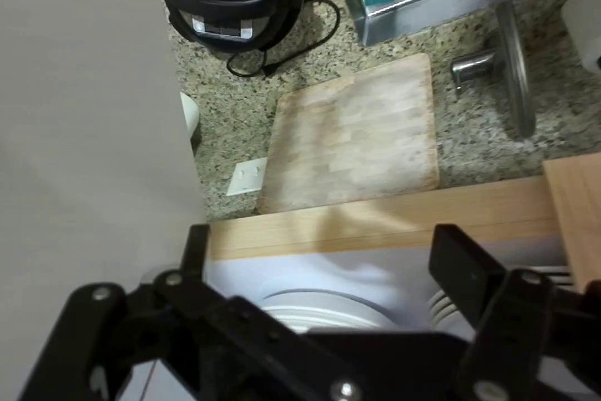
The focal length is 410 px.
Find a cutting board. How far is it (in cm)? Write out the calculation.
Pixel: (352, 145)
Edge pixels: (270, 145), (433, 120)
Apparent span = √((433 - 270)² + (145 - 120)²) = 165 px
Actual span ≈ 37.1 cm
Distance = focal length × actual span / apparent span = 410 × 37.1 / 165 = 92.2 cm
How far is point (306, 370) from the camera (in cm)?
7.4
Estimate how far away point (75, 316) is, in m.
0.10
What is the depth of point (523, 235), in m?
0.34
